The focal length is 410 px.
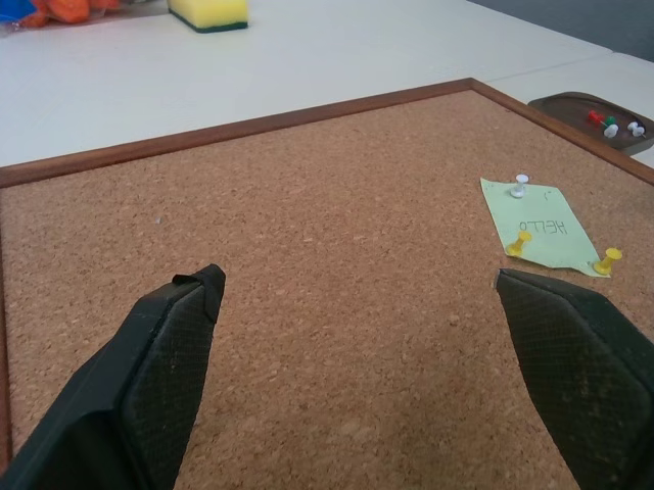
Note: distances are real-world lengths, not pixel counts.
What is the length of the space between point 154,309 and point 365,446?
0.089 meters

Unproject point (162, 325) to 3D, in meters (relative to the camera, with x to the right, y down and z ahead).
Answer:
(-0.030, 0.014, 0.072)

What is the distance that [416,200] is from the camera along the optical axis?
23.3cm

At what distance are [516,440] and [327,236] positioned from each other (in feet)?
0.387

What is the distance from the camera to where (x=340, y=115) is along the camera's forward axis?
0.304 meters

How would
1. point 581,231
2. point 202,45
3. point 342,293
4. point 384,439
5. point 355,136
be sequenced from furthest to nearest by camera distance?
point 202,45
point 355,136
point 581,231
point 342,293
point 384,439

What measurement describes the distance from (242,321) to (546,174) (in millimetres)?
221

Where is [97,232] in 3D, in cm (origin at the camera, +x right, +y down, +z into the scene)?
(-11.2, -0.8, 19.6)

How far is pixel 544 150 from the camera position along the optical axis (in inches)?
11.39

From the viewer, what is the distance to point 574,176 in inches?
10.54

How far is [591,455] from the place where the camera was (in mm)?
68

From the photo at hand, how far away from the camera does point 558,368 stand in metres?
0.077

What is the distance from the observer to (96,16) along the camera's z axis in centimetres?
46.3

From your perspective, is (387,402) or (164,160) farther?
(164,160)

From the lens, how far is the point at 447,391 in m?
0.148

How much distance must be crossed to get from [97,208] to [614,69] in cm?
57.3

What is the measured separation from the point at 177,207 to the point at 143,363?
0.162 m

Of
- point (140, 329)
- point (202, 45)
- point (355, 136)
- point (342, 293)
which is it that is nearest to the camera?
point (140, 329)

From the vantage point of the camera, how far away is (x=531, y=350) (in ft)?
0.287

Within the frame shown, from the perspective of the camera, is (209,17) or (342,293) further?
(209,17)

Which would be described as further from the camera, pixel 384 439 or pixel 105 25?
pixel 105 25

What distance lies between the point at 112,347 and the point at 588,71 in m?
0.570

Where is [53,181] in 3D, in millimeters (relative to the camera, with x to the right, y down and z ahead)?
(-153, -38, 223)
